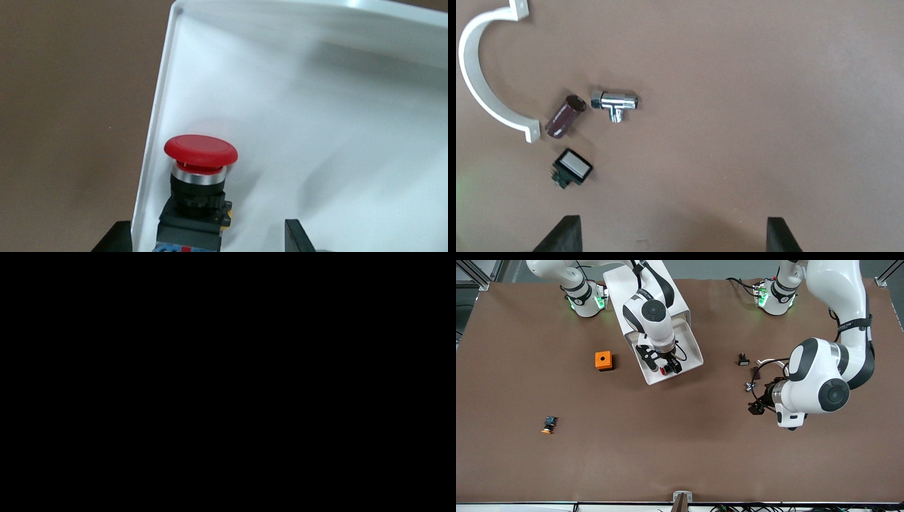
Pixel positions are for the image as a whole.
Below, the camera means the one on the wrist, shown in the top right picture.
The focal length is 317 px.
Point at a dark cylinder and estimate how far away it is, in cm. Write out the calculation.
Location: (566, 116)
Endpoints: (551, 135), (580, 98)
Apparent span = sqrt((580 - 551)**2 + (135 - 98)**2) = 47 px
Actual span ~ 6.6 cm
Distance = focal length * actual span / apparent span = 317 * 6.6 / 47 = 44.5 cm
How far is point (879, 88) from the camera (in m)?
0.371
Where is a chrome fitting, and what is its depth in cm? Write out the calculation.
Location: (615, 102)
Endpoints: (591, 106), (636, 107)
Apparent span = sqrt((636 - 591)**2 + (107 - 106)**2) = 45 px
Actual span ~ 5.8 cm
Distance = focal length * actual span / apparent span = 317 * 5.8 / 45 = 40.9 cm
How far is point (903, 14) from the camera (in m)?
0.334
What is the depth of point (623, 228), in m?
0.530
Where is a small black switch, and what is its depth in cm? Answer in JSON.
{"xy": [571, 166], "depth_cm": 45.6}
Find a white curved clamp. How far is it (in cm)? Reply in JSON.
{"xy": [471, 65], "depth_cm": 41.8}
